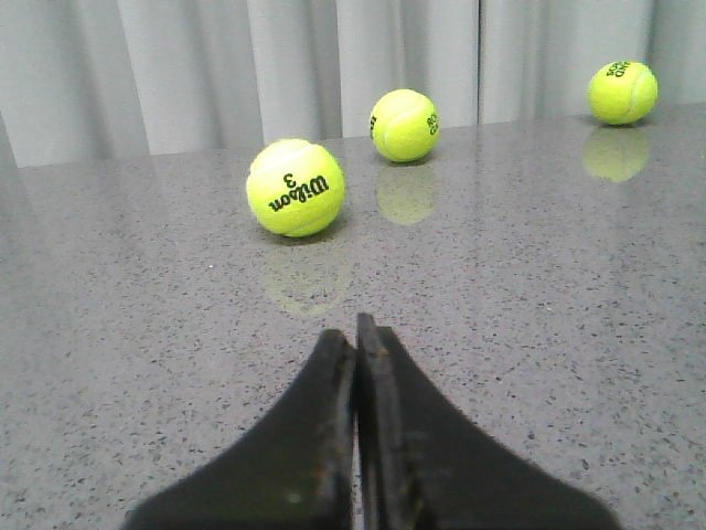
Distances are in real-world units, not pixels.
The distance separating pixel [553, 228] and pixel [687, 230] is roughly 0.078 m.
From where the picture was taken, pixel [191, 283] is about 0.330 m away.
In this image, the depth of pixel [592, 424] is roughly 0.199 m.
Measured from the camera, pixel [149, 55] is 0.588 m away.
The direct distance between pixel [149, 55] and pixel [78, 63] works out to 0.078 m.
Of pixel [474, 204] and pixel [687, 230], the shallower in depth is pixel [687, 230].
Pixel [78, 63] sits 0.592 m from the camera.
